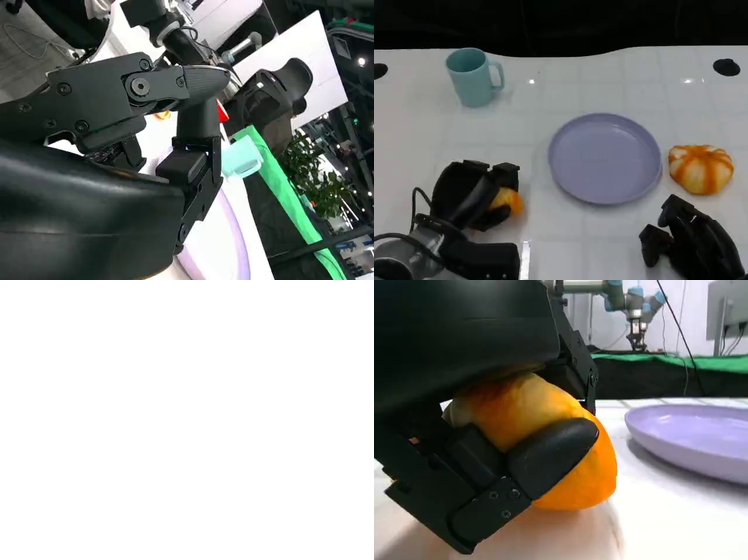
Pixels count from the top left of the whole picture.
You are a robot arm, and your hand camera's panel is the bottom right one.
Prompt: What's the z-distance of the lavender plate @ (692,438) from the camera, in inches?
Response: around 10.5 inches

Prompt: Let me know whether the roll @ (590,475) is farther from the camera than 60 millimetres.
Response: yes

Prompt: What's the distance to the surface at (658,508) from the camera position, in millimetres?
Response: around 148 millimetres

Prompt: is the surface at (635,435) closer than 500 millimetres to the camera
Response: yes

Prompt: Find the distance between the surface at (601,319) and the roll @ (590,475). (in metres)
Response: around 2.163 metres

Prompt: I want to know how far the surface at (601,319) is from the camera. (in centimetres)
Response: around 203.4 centimetres

